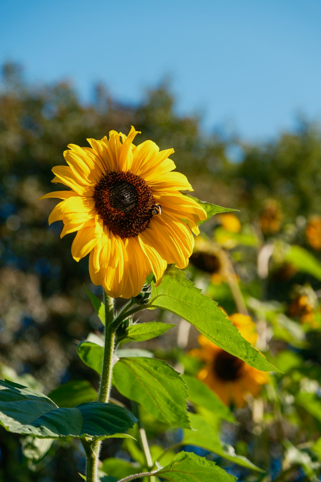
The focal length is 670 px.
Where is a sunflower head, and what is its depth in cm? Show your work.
Pixel: (125, 210)
Endpoints: (91, 139), (159, 281)
Apparent size = √((159 - 91)² + (281 - 139)²) = 157 px
Physical size ≈ 14.4 cm
Distance = focal length · physical size / apparent size = 670 · 14.4 / 157 = 61.5 cm
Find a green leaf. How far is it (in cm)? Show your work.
Pixel: (204, 317)
Endpoints: (161, 281), (277, 371)
Apparent size = √((277 - 161)² + (371 - 281)²) = 147 px
Physical size ≈ 11.7 cm
Distance = focal length · physical size / apparent size = 670 · 11.7 / 147 = 53.3 cm
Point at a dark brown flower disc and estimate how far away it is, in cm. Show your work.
Pixel: (124, 203)
Endpoints: (111, 172), (137, 234)
Apparent size = √((137 - 111)² + (234 - 172)²) = 67 px
Physical size ≈ 6.4 cm
Distance = focal length · physical size / apparent size = 670 · 6.4 / 67 = 64.0 cm
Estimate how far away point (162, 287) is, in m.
0.565
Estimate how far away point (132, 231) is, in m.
0.627
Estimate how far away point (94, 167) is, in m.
0.624
